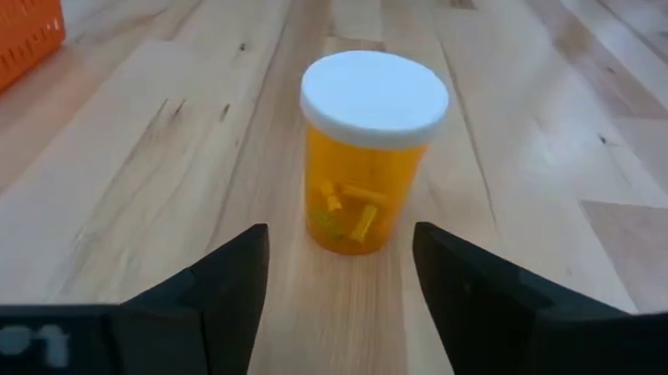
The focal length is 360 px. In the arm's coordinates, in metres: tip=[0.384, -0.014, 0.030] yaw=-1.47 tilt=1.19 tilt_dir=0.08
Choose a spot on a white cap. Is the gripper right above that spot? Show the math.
White cap: at (374, 95)
Going straight down, the gripper lands at: (334, 298)
Error right in the image ≈ 0.005 m
Error up in the image ≈ 0.022 m
Image right, in the arm's axes = (cos(yaw), sin(yaw)) = (cos(-1.47), sin(-1.47)) = (0.101, -0.995)
Image up, in the arm's axes = (-sin(yaw), cos(yaw)) = (0.995, 0.101)
Move = error right × image right + error up × image up = 0.005 × (0.101, -0.995) + 0.022 × (0.995, 0.101) = (0.022, -0.003) m
Target = tip + move = (0.384, -0.014) + (0.022, -0.003) = (0.406, -0.017) m
Distance to move = √(0.022² + (-0.003)²) = 0.022 m
Lined up (within 0.02 m)? 0.022 ≥ 0.02, so no
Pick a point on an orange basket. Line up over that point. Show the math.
Orange basket: at (6, 8)
Going straight down, the gripper lands at: (334, 298)
Error right in the image ≈ -0.178 m
Error up in the image ≈ 0.138 m
Image right, in the arm's axes = (cos(yaw), sin(yaw)) = (cos(-1.47), sin(-1.47)) = (0.101, -0.995)
Image up, in the arm's axes = (-sin(yaw), cos(yaw)) = (0.995, 0.101)
Move = error right × image right + error up × image up = -0.178 × (0.101, -0.995) + 0.138 × (0.995, 0.101) = (0.119, 0.191) m
Target = tip + move = (0.384, -0.014) + (0.119, 0.191) = (0.503, 0.177) m
Distance to move = √(0.119² + 0.191²) = 0.225 m
Already lined up (within 0.02 m)? 0.225 ≥ 0.02, so no
